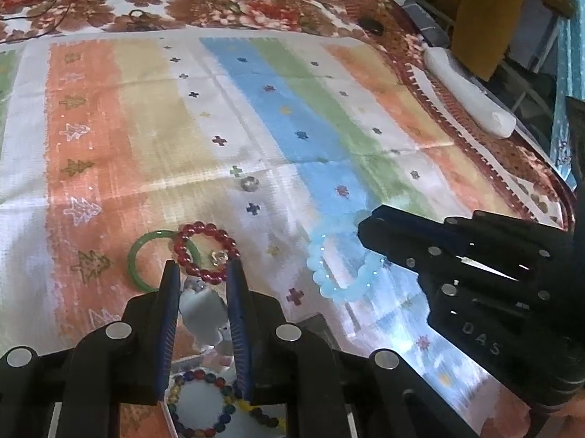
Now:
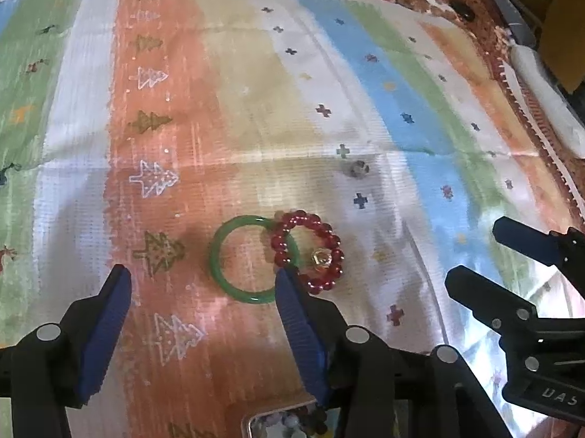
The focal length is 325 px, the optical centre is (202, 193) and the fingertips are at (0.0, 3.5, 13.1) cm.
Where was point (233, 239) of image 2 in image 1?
[146, 250]
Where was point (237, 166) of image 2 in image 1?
[146, 194]
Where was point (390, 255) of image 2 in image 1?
[284, 249]
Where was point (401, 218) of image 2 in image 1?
[294, 218]
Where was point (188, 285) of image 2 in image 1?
[113, 287]
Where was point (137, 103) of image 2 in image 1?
[67, 153]
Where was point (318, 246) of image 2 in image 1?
[217, 248]
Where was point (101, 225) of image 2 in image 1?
[45, 249]
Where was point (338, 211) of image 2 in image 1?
[233, 219]
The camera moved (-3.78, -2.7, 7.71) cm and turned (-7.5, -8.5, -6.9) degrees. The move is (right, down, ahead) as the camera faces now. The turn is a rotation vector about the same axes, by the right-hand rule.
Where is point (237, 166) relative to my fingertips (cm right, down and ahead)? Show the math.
In image 1: (146, 194)
Lens distortion: small
With the camera's turn undone = (146, 194) rotated by (7.5, 8.5, 6.9) degrees = (197, 148)
Disparity in x = 197 - 237 = -40 px
Pixels from centre = 197 - 202 = -5 px
Depth = (focal length · move right - pixels from centre · move ahead) / disparity = (325 · (-3.78) - (-5) · 7.71) / (-40) = (-1228.5 - (-38.55)) / (-40) = -1189.95 / (-40) = 29.7 cm
Right of the camera = (x - centre x) · depth / focal length = (237 - 202) · 29.7 / 325 = 3.2 cm
Down from the camera = (y - centre y) · depth / focal length = (166 - 193) · 29.7 / 325 = -2.5 cm
Offset = (right, down, depth) - fingertips = (3.2, -2.5, 29.7) - (0.0, 3.5, 13.1) = (3.2, -6.0, 16.6) cm
Between the fingers? no
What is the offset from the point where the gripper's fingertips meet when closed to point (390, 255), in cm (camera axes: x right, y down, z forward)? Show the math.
In image 1: (284, 249)
Lens distortion: too large to triangulate
Depth ≈ 26.3 cm
Right of the camera ≈ 17.5 cm
Down from the camera ≈ 5.8 cm
Offset = (right, down, depth) - fingertips = (17.5, 5.8, 26.3) - (0.0, 3.5, 13.1) = (17.5, 2.3, 13.2) cm
Between the fingers? no
